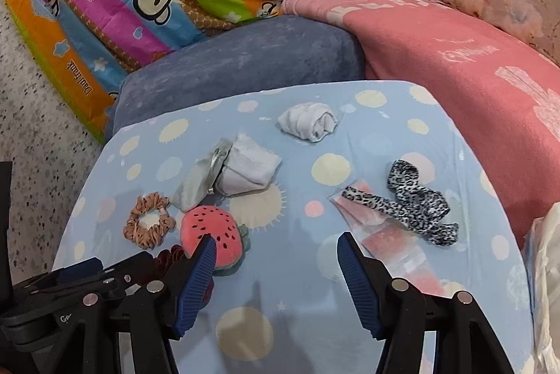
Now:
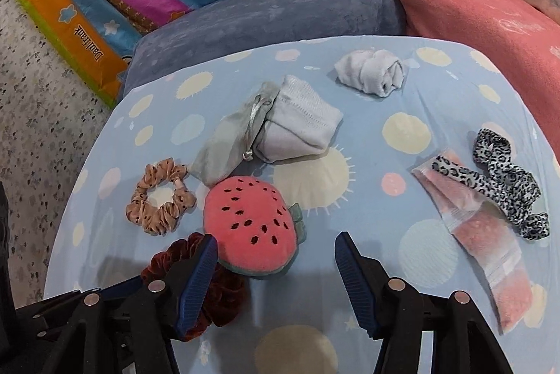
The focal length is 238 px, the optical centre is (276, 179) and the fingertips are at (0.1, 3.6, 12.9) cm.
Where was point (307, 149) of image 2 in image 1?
[252, 186]
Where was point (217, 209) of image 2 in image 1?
[189, 227]
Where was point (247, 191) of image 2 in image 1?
[209, 215]
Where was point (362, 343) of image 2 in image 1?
[290, 319]
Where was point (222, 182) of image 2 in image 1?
[193, 210]
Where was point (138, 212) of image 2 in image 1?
[132, 232]
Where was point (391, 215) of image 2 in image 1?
[311, 231]
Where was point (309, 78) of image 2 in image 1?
[259, 131]
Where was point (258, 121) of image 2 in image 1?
[217, 167]
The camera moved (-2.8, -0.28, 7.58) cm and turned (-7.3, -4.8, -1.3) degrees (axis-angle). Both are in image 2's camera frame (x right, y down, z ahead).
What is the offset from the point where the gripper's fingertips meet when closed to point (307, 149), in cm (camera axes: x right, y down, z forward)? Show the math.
In image 1: (252, 186)
Lens distortion: small
With the camera's turn undone = (252, 186) rotated by (7.3, 4.8, 1.3) degrees = (272, 155)
Shift in x = 272 - 307 = -35 px
Pixels from centre = 272 - 276 = -4 px
Depth = (focal length * move right - pixels from centre * move ahead) / shift = (238 * (-2.8) - (-4) * 7.58) / (-35) = (-666.4 - (-30.32)) / (-35) = -636.08 / (-35) = 18.2 cm
Right of the camera = (x - centre x) * depth / focal length = (307 - 276) * 18.2 / 238 = 2.4 cm
Down from the camera = (y - centre y) * depth / focal length = (149 - 179) * 18.2 / 238 = -2.3 cm
From the fingertips = (right, down, depth) - fingertips = (2.4, -2.3, 18.2) - (0.1, 3.6, 12.9) = (2.3, -5.9, 5.3) cm
Would the fingertips close on that exact spot? no
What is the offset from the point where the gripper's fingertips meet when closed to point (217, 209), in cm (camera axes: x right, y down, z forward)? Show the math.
In image 1: (189, 227)
Lens distortion: too large to triangulate
Depth: about 14.1 cm
Right of the camera = (x - centre x) * depth / focal length = (217 - 276) * 14.1 / 238 = -3.5 cm
Down from the camera = (y - centre y) * depth / focal length = (209 - 179) * 14.1 / 238 = 1.8 cm
From the fingertips = (right, down, depth) - fingertips = (-3.5, 1.8, 14.1) - (0.1, 3.6, 12.9) = (-3.6, -1.8, 1.2) cm
Would the fingertips close on that exact spot? no
